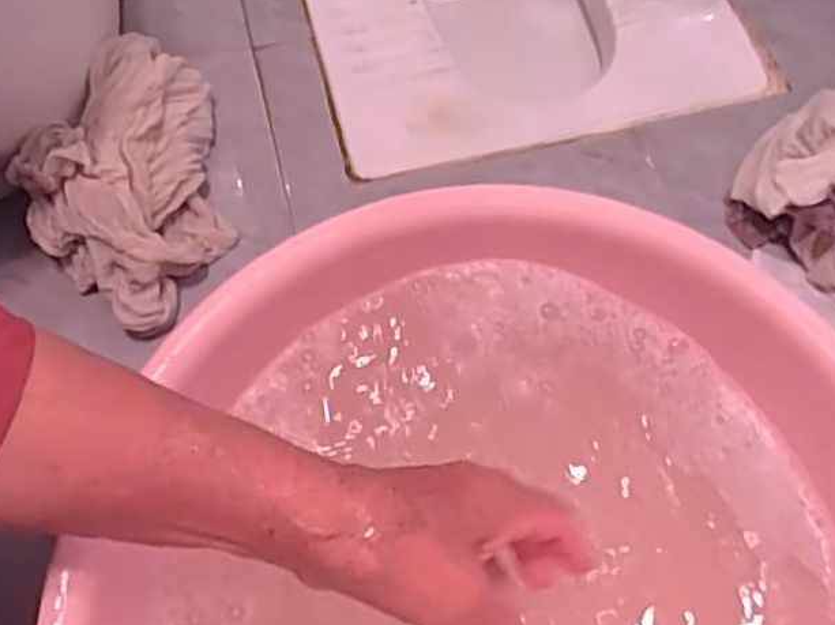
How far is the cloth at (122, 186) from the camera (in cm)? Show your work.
Opposite edges: (198, 71), (43, 253)
Real span ≈ 18.3 cm
Span in pixels = √((198 − 43)² + (253 − 71)²) = 239 px
Focal length ≈ 840 px
Depth = focal length × real span / span in pixels = 840 × 18.3 / 239 = 64.3 cm
